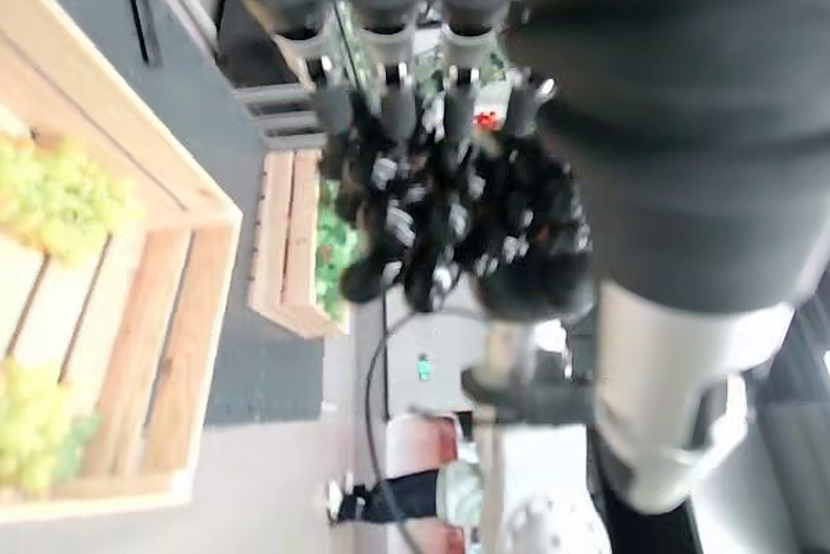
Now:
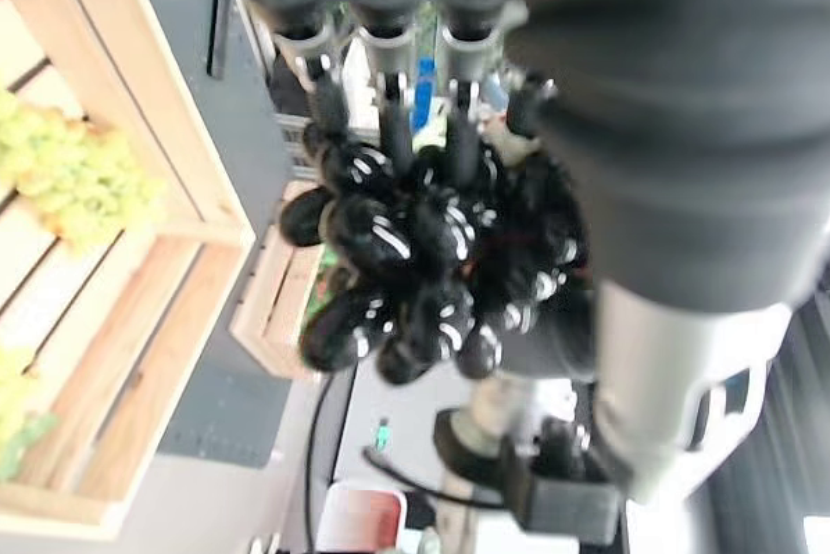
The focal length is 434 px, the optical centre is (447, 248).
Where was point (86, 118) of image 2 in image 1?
[34, 134]
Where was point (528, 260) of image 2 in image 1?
moved
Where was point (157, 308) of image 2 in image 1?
[166, 299]
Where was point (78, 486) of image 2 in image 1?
[141, 465]
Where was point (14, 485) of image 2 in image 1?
[82, 478]
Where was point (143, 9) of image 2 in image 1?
[47, 6]
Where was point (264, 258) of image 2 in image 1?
[263, 233]
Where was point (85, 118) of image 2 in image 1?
[32, 134]
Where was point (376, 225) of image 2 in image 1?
moved
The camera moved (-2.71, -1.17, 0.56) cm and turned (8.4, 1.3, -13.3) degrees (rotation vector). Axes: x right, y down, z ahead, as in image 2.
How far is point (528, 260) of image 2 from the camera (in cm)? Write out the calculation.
Same point in image 1: it moved, so can't triangulate
Estimated depth ≈ 17.1 cm
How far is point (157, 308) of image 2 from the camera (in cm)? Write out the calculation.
Same point in image 1: (166, 299)
Lens distortion: small
With the camera's turn undone = (166, 299) rotated by (-8.4, -1.3, 13.3) degrees = (135, 295)
Disparity in x = 135 - 157 = -22 px
Pixels from centre = 135 - 447 = -312 px
Depth = (focal length * move right - pixels from centre * move ahead) / disparity = (434 * (-2.71) - (-312) * 0.56) / (-22) = (-1176.14 - (-174.72)) / (-22) = -1001.42 / (-22) = 45.5 cm
